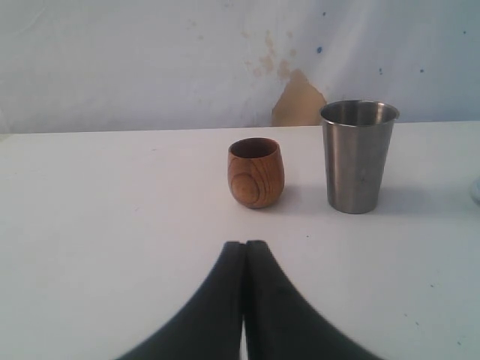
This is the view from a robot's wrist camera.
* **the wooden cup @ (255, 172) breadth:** 6.8 cm.
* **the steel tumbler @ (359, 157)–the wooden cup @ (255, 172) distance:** 11.6 cm.
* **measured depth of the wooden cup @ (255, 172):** 42.9 cm.
